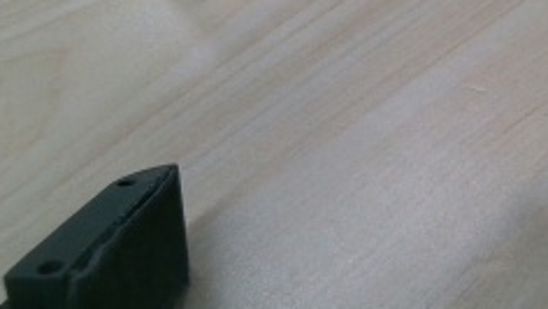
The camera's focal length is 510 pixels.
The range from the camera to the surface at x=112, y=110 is 128mm.
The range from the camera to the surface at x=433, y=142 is 113mm.
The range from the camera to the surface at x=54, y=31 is 142mm.
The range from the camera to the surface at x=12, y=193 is 120mm.
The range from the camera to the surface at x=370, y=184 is 110mm.
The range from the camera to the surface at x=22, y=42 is 142mm.
